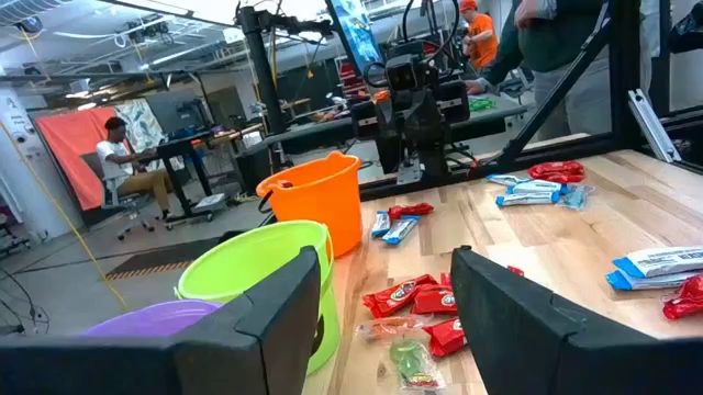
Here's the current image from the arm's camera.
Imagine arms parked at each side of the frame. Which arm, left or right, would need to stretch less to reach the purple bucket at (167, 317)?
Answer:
left
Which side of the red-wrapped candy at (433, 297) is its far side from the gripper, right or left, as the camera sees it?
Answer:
right
